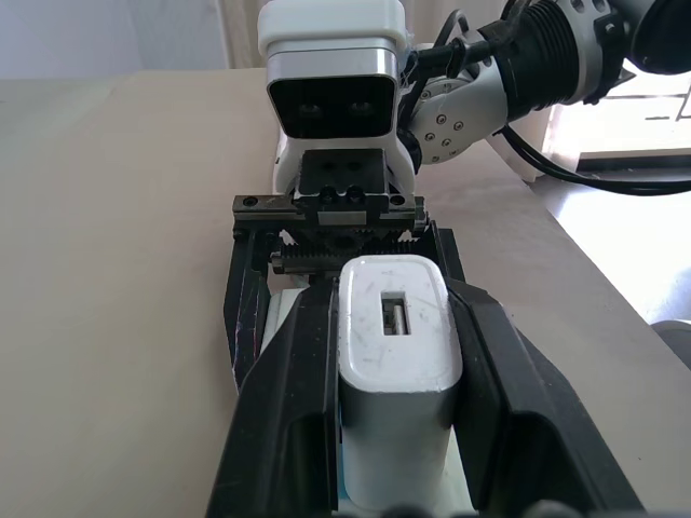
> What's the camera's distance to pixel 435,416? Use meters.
0.073 meters
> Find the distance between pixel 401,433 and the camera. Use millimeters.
76 millimeters
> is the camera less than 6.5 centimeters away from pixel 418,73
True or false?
false
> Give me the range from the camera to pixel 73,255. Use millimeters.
247 millimeters
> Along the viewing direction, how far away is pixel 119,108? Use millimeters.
472 millimeters
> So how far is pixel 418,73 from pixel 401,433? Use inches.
4.9 inches
